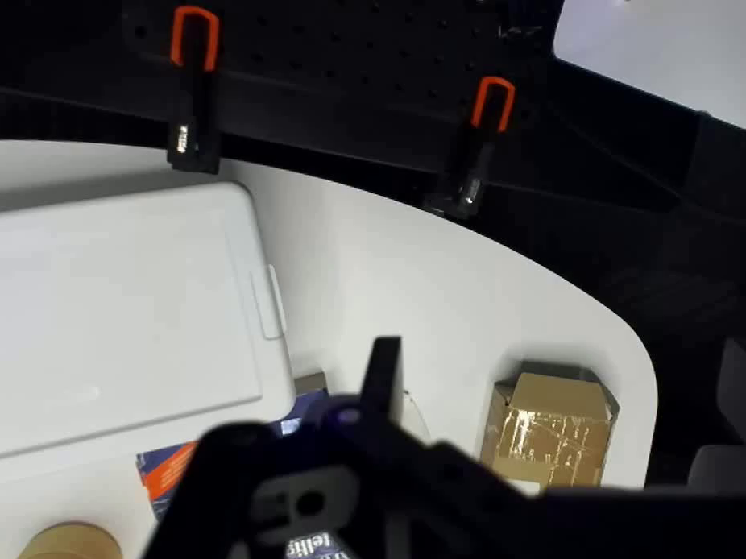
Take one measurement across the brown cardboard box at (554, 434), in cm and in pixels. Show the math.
Physical span ~ 13.9 cm
Opposite edges: (486, 423), (608, 444)
Span in pixels = sqrt((608 - 486)**2 + (444 - 423)**2) = 124 px
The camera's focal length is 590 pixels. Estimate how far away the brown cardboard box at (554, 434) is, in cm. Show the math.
Depth = focal length * physical span / span in pixels = 590 * 13.9 / 124 = 66.1 cm
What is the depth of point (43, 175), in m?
0.529
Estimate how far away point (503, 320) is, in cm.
67.3
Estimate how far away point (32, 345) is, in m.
0.447
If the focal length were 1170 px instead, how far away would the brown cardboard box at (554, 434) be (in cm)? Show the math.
Depth = focal length * physical span / span in pixels = 1170 * 13.9 / 124 = 131.2 cm
